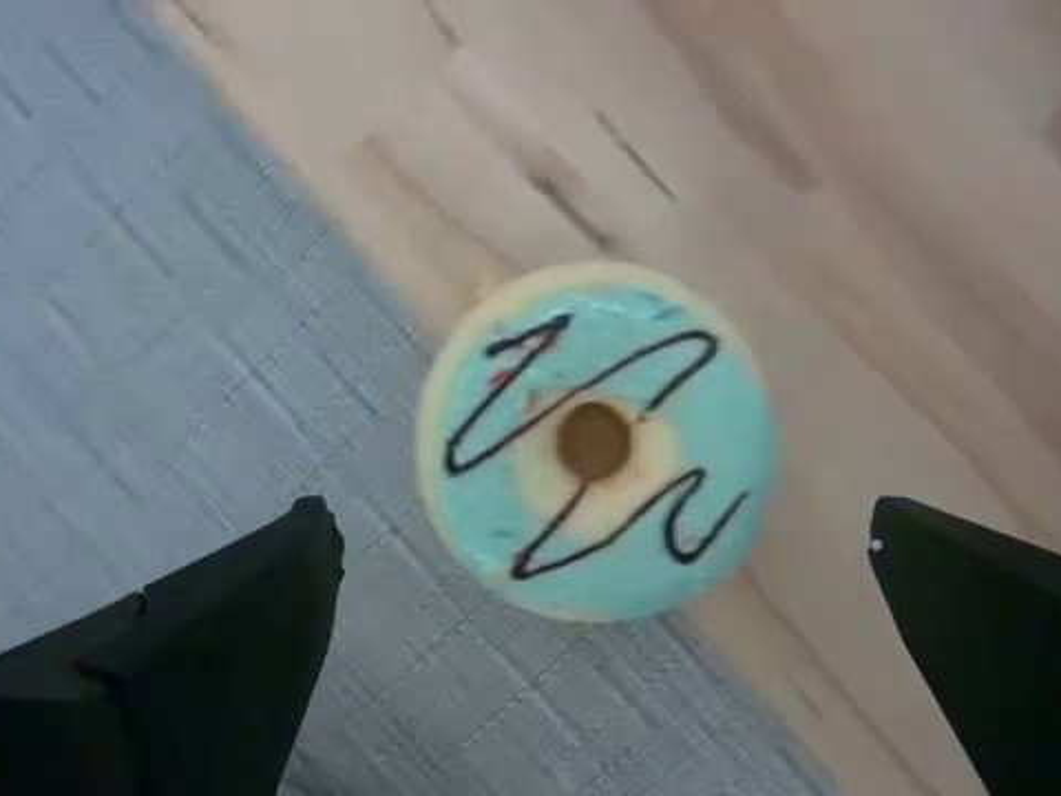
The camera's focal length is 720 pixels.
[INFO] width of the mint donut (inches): 3.1
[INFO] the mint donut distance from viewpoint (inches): 6.5
